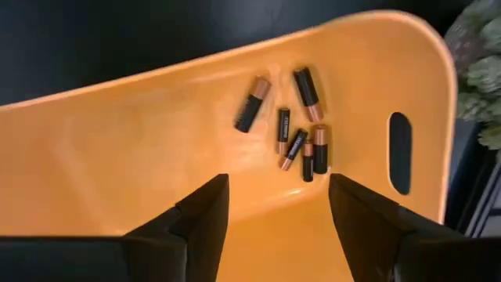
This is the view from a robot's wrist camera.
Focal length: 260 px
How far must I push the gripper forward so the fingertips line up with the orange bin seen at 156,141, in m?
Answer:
0.105
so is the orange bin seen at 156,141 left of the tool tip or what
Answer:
Yes.
